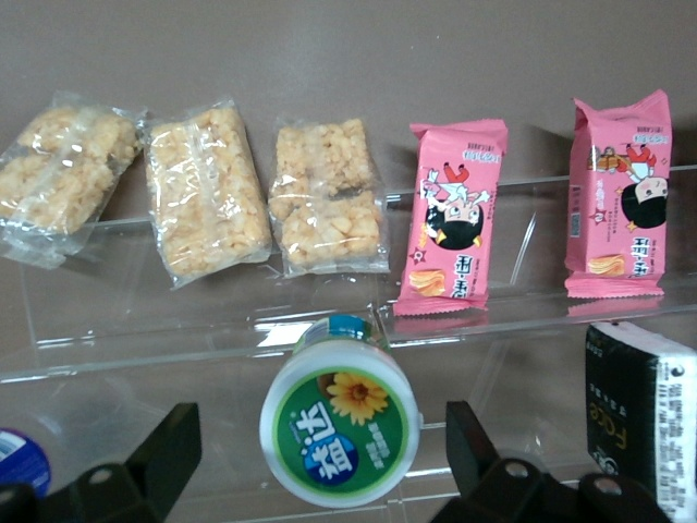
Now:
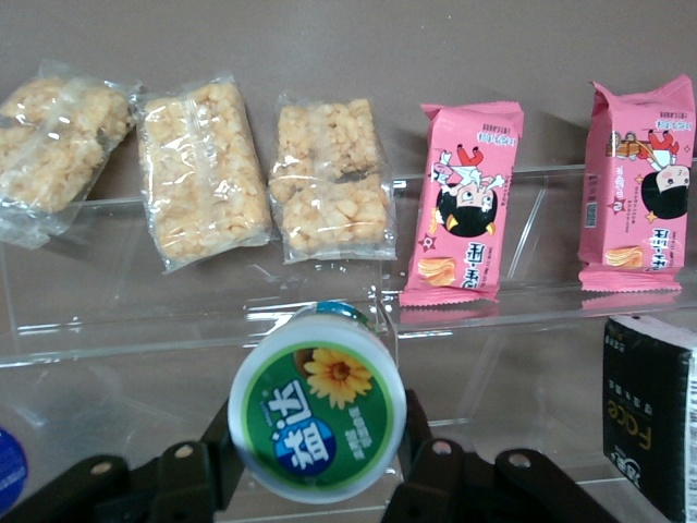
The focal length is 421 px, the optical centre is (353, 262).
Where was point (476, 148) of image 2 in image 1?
[462, 166]
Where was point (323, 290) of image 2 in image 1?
[322, 301]
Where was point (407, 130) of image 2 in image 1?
[400, 145]
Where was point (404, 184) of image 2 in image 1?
[398, 198]
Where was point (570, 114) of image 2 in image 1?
[556, 127]
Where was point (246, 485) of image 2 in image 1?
[258, 486]
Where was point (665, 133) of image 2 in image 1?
[643, 147]
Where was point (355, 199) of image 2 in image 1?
[349, 216]
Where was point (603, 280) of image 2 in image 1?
[588, 287]
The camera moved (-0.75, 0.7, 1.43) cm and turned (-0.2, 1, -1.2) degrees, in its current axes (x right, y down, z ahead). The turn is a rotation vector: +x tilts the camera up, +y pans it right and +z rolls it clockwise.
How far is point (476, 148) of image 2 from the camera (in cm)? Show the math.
In image 1: (462, 166)
Lens distortion: small
Corrected for the turn = (462, 166) rotated by (0.2, -1, 1.2) degrees = (456, 167)
Disparity in x = 456 - 476 = -20 px
Pixels from centre = 456 - 353 = 103 px
Depth = (focal length * move right - pixels from centre * move ahead) / disparity = (421 * (-0.75) - 103 * 1.43) / (-20) = (-315.75 - 147.29) / (-20) = -463.04 / (-20) = 23.2 cm
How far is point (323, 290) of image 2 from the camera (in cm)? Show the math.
In image 1: (322, 301)
Lens distortion: small
Corrected for the turn = (322, 301) rotated by (0.2, -1, 1.2) degrees = (314, 299)
Disparity in x = 314 - 323 = -9 px, too small to triangulate
Depth by eye: about 29.0 cm
